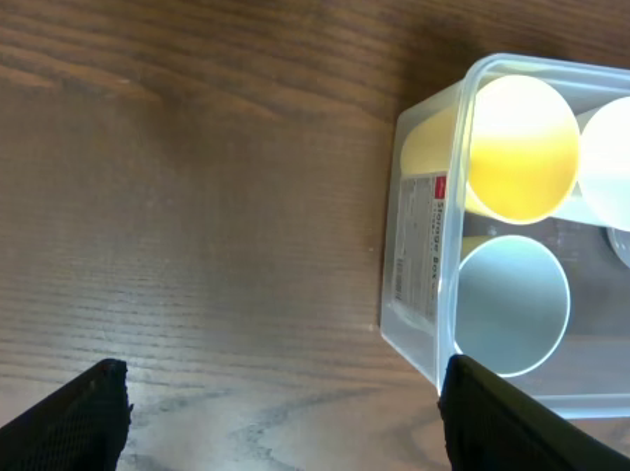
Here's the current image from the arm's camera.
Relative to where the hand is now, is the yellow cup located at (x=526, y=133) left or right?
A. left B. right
B. right

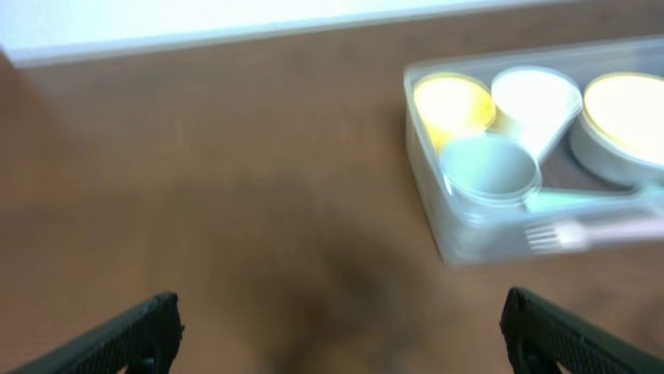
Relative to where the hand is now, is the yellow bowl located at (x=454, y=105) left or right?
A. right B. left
A. right

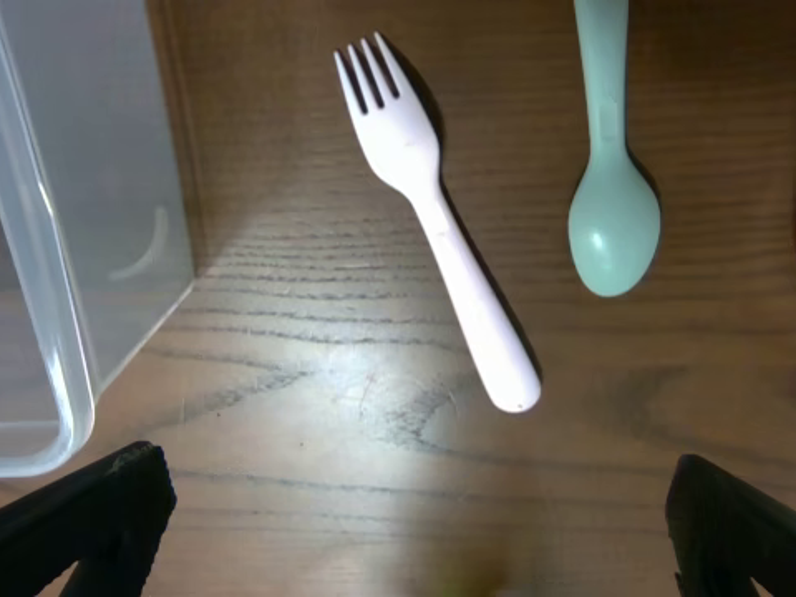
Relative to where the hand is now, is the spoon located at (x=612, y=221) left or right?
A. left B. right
B. right

